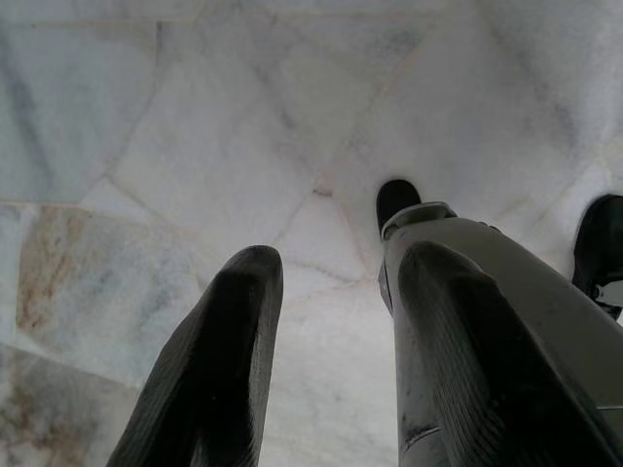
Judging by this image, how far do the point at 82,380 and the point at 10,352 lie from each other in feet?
0.546

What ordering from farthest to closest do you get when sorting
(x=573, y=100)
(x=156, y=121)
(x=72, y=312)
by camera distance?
(x=72, y=312)
(x=156, y=121)
(x=573, y=100)

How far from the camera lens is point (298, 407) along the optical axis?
714 millimetres

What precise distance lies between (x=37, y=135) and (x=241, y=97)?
42.2cm

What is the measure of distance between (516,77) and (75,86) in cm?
73.4

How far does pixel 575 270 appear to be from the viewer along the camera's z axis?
1.957 ft

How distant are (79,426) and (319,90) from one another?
0.815m

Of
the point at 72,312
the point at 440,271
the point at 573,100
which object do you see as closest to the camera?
the point at 440,271

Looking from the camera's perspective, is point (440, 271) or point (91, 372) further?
point (91, 372)

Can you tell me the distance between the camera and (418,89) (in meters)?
0.605

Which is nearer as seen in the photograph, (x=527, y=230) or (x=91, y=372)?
(x=527, y=230)

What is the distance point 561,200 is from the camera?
0.585 m

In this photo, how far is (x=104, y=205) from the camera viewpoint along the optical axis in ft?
2.310

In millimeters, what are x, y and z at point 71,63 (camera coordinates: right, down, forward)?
(-427, -292, 693)

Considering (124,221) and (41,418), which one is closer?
(124,221)

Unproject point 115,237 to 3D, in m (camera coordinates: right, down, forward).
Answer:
(-0.359, 0.014, 0.712)

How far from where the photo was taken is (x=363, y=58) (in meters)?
0.611

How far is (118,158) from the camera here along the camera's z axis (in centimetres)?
68.2

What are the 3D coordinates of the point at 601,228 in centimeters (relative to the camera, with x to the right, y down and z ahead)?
(41.7, -0.3, 57.3)

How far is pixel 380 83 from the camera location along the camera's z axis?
24.06 inches

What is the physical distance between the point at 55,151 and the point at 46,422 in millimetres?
564

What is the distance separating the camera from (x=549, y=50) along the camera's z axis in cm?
57.1

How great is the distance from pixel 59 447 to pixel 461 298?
1.043 meters
